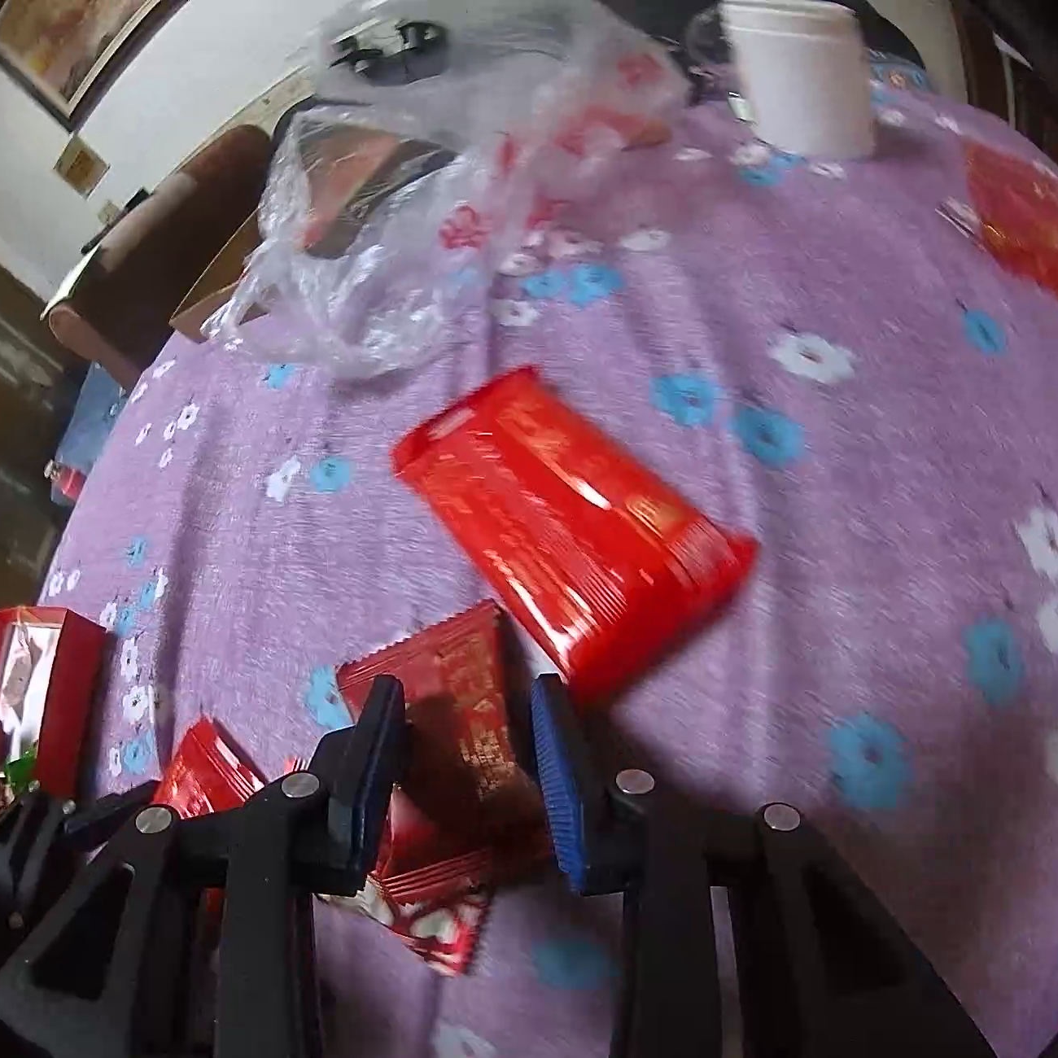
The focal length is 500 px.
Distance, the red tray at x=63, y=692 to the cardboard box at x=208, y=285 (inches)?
15.2 inches

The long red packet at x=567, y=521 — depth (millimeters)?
129 millimeters

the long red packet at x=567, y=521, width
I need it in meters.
0.052 meters

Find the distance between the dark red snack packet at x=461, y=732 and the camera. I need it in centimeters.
11.0 centimeters

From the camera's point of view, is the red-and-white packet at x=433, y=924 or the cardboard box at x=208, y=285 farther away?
The cardboard box

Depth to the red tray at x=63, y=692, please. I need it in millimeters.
208 millimeters

